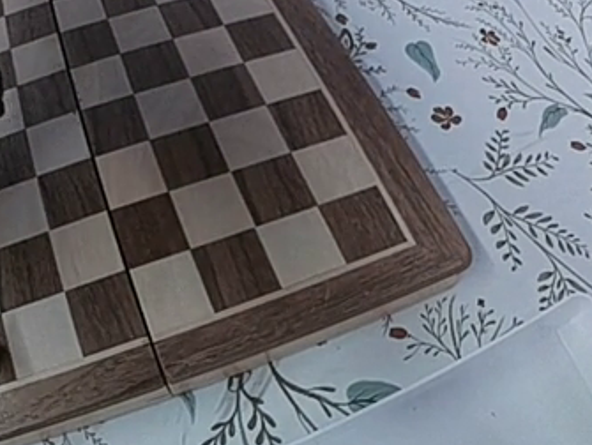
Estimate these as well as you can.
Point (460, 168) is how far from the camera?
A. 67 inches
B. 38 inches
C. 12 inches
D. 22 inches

C.

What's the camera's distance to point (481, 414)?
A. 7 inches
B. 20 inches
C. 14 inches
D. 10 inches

D.

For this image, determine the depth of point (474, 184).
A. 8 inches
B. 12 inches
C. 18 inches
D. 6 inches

B.

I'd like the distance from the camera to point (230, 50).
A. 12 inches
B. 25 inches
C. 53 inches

A.

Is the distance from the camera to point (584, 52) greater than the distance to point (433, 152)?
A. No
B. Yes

B.

